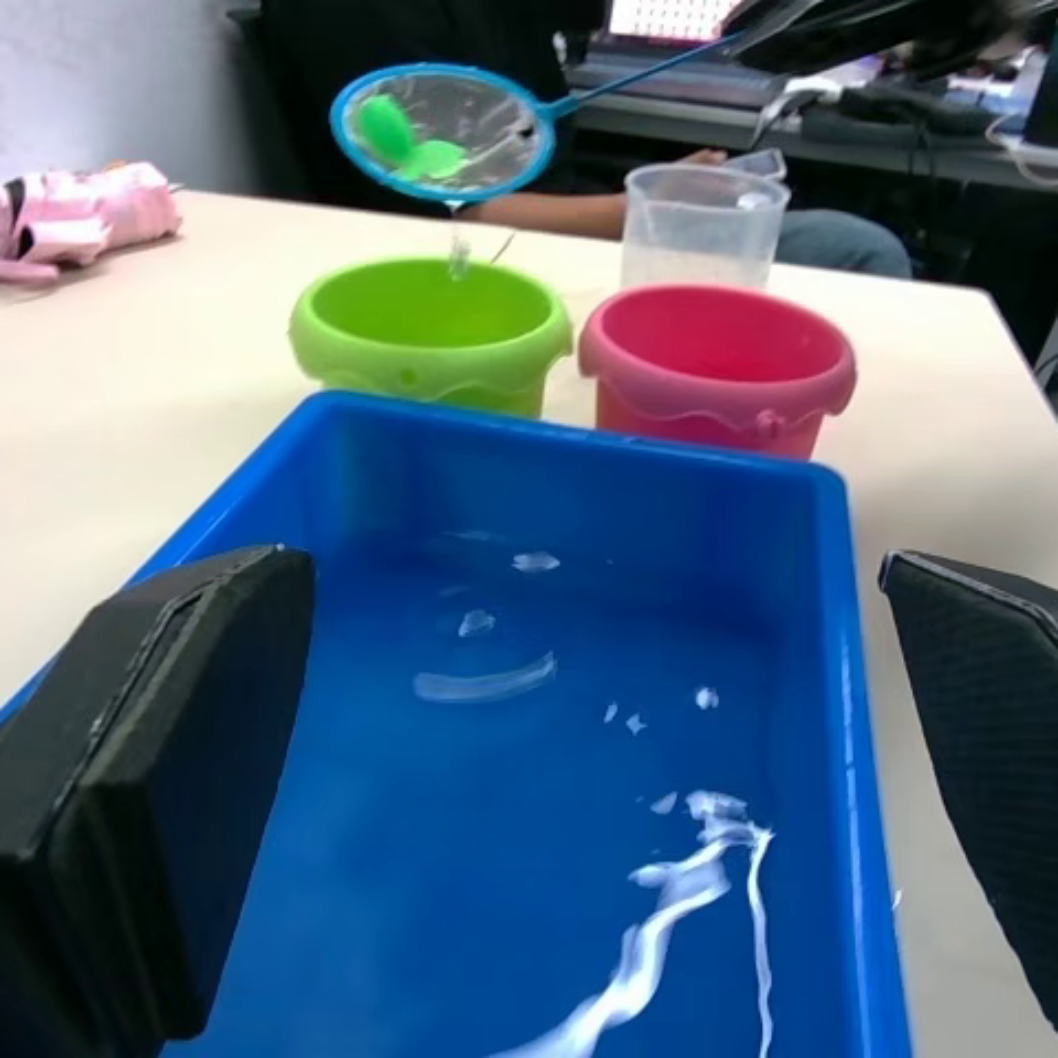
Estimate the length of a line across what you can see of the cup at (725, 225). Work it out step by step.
True size ≈ 9.7 cm
Endpoints: (625, 224), (779, 226)
Apparent size = √((779 - 625)² + (226 - 224)²) = 154 px
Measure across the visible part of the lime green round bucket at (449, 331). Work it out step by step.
True size ≈ 12.0 cm
Endpoints: (297, 308), (567, 350)
Apparent size = √((567 - 297)² + (350 - 308)²) = 273 px
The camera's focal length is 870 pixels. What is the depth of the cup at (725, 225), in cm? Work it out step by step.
Distance from the camera = focal length · true size / apparent size = 870 · 9.7 / 154 = 54.8 cm
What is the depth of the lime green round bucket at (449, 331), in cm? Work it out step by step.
Distance from the camera = focal length · true size / apparent size = 870 · 12.0 / 273 = 38.2 cm
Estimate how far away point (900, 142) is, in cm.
108.3
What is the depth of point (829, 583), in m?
0.27
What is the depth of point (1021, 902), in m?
0.07
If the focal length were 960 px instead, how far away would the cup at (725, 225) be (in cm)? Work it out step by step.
Distance from the camera = focal length · true size / apparent size = 960 · 9.7 / 154 = 60.5 cm
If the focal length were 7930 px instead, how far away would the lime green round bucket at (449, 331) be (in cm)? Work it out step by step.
Distance from the camera = focal length · true size / apparent size = 7930 · 12.0 / 273 = 348.6 cm
